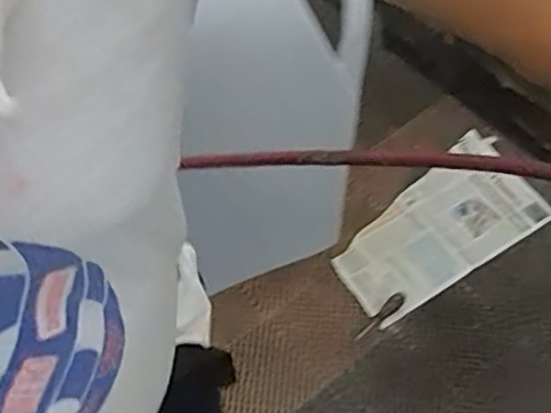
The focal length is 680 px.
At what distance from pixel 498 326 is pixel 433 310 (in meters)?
0.151

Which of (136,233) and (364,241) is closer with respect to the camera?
(136,233)

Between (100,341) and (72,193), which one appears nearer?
(72,193)

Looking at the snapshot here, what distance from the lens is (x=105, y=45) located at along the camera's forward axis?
0.717ft

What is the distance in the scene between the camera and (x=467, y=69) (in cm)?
203.0

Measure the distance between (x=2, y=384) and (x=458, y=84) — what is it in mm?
1967

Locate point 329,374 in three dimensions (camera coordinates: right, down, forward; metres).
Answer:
(0.117, 0.367, 1.468)

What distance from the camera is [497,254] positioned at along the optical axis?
1.629 metres

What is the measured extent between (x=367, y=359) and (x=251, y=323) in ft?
0.882

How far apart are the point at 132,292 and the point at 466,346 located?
130.1cm

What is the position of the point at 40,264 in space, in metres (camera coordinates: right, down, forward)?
(-0.091, 0.023, 0.262)

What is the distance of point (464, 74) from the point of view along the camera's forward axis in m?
2.054

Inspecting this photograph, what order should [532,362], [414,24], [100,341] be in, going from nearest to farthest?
[100,341], [532,362], [414,24]

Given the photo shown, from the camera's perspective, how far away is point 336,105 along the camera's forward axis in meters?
0.898

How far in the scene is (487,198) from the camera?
5.559 feet

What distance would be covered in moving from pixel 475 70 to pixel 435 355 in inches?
36.44

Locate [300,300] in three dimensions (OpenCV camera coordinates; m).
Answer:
(0.058, 0.216, 1.548)

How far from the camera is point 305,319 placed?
1.527m

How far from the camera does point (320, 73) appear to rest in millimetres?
875

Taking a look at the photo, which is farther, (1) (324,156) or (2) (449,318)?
(2) (449,318)

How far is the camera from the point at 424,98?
1.855 meters

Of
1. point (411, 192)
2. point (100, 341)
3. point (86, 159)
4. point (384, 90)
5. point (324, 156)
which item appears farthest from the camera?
point (384, 90)

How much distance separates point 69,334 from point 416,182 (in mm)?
1499
